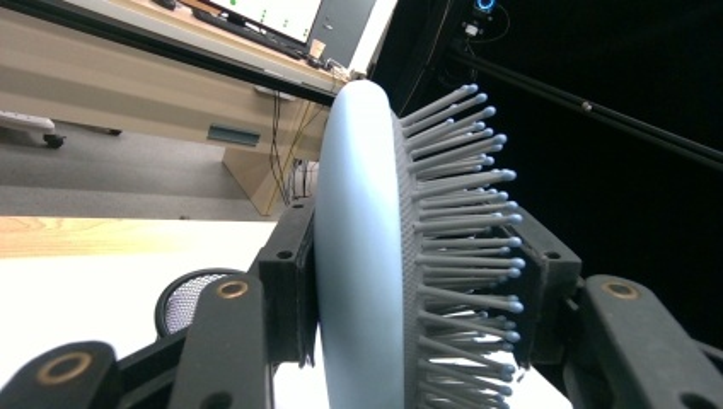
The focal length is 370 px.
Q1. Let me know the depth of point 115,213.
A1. 137.0 cm, roughly.

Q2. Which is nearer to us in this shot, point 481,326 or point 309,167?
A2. Point 481,326 is closest.

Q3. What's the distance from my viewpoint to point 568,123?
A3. Roughly 112.2 cm.

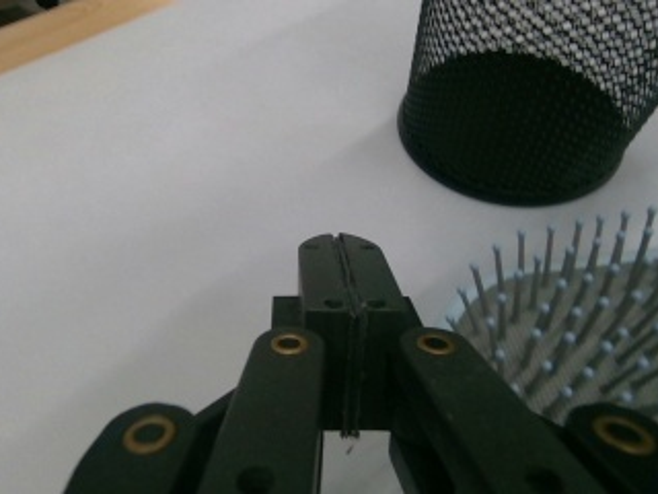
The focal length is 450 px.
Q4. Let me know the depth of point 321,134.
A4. 18.4 cm, roughly.

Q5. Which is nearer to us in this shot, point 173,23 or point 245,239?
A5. Point 245,239 is closest.

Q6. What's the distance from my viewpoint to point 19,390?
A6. Roughly 12.3 cm.

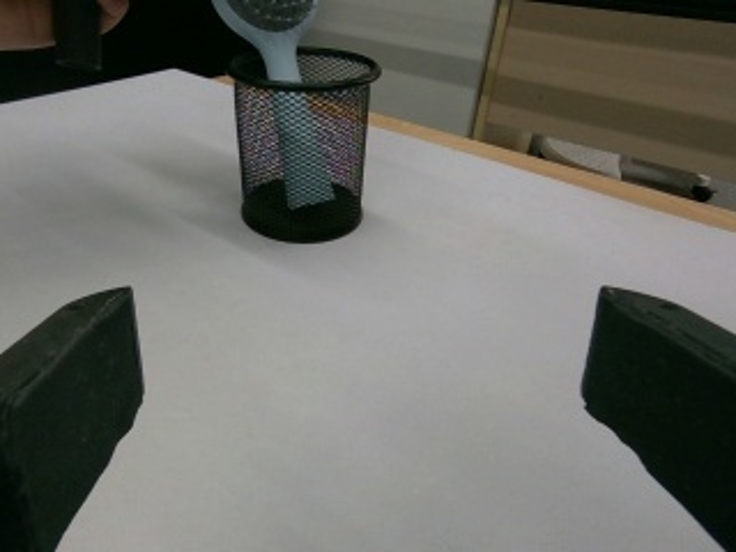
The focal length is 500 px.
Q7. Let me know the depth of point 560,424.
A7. 21.3 cm, roughly.

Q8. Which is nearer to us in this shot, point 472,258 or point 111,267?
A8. Point 111,267 is closest.

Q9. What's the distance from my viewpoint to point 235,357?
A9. Roughly 22.5 cm.

